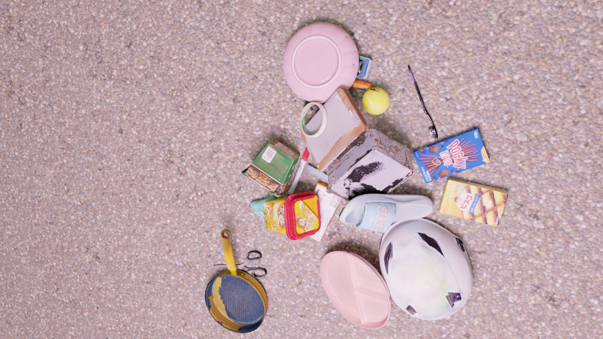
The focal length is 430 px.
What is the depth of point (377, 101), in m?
1.00
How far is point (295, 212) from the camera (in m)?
1.07
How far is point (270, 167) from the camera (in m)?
1.07
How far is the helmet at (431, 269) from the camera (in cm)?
106.3
